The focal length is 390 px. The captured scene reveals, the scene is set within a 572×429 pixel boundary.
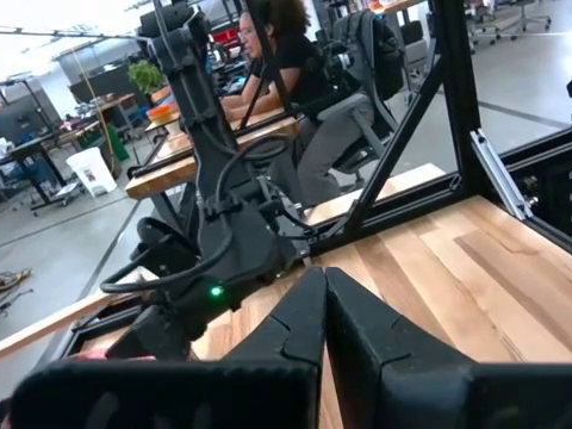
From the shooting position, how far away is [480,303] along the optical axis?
44.8cm

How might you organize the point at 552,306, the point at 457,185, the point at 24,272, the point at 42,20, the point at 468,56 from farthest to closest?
the point at 42,20 > the point at 24,272 > the point at 457,185 > the point at 468,56 > the point at 552,306

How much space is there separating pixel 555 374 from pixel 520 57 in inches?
200.16

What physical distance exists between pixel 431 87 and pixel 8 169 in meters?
6.133

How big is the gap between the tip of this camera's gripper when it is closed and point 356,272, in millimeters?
486

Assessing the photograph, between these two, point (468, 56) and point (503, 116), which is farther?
point (503, 116)

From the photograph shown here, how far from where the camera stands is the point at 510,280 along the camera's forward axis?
46.0cm

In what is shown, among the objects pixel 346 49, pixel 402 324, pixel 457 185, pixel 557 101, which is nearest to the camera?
pixel 402 324

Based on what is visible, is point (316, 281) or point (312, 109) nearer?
point (316, 281)

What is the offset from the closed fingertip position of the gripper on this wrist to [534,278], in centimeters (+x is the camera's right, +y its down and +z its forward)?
(28.4, 5.6, 34.1)

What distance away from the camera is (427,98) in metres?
0.574

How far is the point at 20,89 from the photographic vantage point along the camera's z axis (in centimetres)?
499.9

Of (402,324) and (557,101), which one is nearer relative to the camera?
(402,324)

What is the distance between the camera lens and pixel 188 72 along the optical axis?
16.57 inches

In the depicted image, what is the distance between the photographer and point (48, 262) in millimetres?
3695

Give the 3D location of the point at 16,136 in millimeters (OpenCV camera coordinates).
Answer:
(-3548, -1025, 5099)

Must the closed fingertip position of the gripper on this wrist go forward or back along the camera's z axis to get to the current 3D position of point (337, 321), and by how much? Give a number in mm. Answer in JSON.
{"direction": "back", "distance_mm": 27}

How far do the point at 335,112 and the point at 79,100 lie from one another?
4529mm

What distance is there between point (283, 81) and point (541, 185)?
1.256 m

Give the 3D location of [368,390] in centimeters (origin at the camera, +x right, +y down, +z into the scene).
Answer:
(1.4, 3.0, 6.5)

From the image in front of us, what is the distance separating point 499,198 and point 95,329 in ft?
2.353

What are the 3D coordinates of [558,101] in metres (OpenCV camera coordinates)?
(2.051, -0.847, 2.852)

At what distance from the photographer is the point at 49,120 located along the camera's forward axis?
16.721 feet

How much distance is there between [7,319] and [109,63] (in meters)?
3.561

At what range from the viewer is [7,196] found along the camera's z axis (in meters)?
5.442

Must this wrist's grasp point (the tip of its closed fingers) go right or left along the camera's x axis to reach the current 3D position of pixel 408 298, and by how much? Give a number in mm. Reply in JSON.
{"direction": "right", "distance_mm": 146}

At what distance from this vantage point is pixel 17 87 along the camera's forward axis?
4979mm
